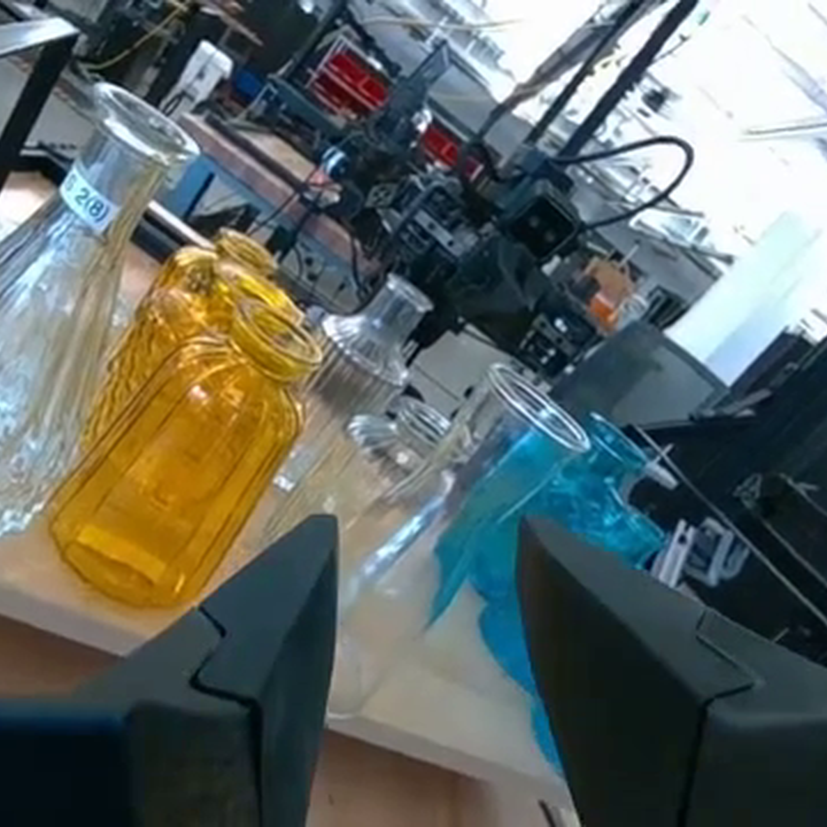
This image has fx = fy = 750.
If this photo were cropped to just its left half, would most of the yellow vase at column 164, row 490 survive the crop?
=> Yes
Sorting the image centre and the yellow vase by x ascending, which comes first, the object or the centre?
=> The object
